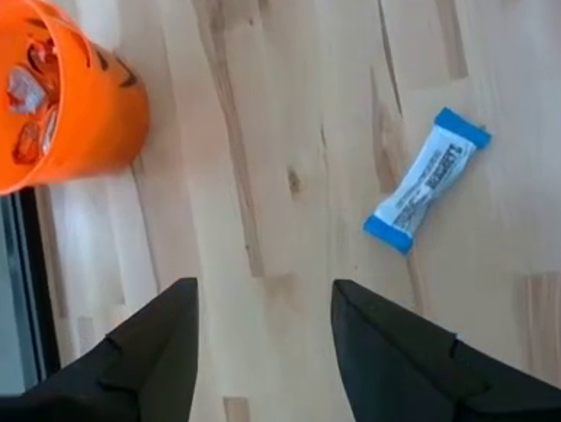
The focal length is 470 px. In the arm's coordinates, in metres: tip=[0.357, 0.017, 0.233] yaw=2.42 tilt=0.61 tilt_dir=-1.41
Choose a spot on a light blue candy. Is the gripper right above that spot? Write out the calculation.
Light blue candy: pixel (426, 181)
Going straight down, the gripper lands at: (404, 252)
Error right in the image ≈ 0.014 m
Error up in the image ≈ 0.046 m
Image right, in the arm's axes = (cos(yaw), sin(yaw)) = (cos(2.42), sin(2.42)) = (-0.751, 0.661)
Image up, in the arm's axes = (-sin(yaw), cos(yaw)) = (-0.661, -0.751)
Move = error right × image right + error up × image up = 0.014 × (-0.751, 0.661) + 0.046 × (-0.661, -0.751) = (-0.041, -0.025) m
New position = tip + move = (0.357, 0.017) + (-0.041, -0.025) = (0.316, -0.008) m
Length of the move = √((-0.041)² + (-0.025)²) = 0.048 m
Lined up (within 0.02 m)? 0.048 ≥ 0.02, so no
